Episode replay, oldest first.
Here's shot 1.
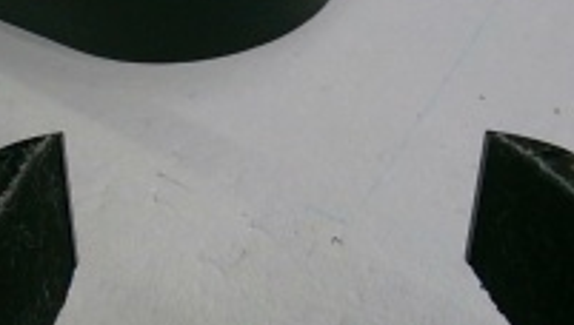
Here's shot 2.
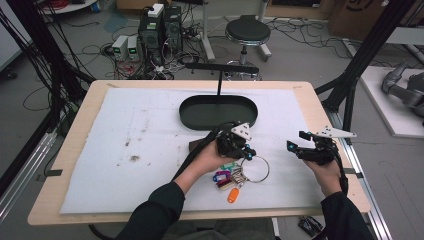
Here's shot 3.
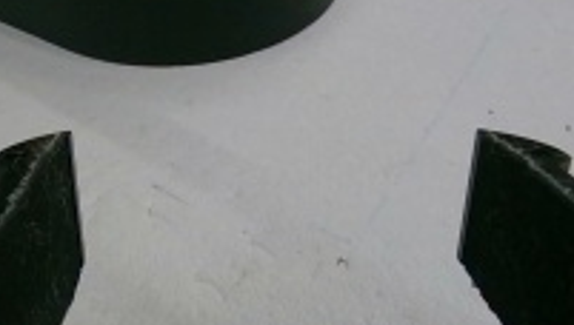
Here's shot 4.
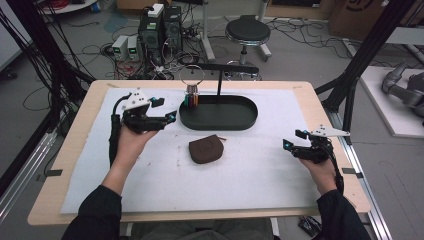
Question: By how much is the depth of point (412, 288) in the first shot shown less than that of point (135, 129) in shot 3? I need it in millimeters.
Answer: 39 mm

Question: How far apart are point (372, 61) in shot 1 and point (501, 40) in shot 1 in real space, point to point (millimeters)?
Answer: 53 mm

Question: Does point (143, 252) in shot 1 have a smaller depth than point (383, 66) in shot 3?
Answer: yep

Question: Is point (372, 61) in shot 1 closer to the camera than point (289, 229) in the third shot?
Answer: nope

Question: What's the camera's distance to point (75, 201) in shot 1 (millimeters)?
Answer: 199 mm

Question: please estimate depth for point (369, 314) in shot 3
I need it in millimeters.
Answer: 166 mm

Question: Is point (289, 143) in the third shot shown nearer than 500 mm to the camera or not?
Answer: yep

